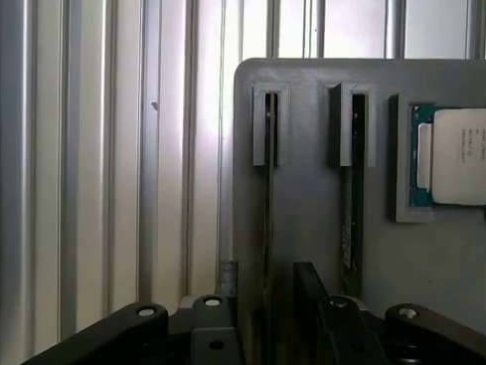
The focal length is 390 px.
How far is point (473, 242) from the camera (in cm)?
18.5
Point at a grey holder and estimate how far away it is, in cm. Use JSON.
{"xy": [455, 289], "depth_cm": 18.5}
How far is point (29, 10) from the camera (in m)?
0.197
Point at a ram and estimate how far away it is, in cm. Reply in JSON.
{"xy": [352, 201], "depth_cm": 17.8}
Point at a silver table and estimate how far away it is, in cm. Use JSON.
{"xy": [117, 162], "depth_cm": 19.9}
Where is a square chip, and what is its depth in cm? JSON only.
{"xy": [474, 156], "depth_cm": 17.1}
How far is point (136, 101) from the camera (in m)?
0.198
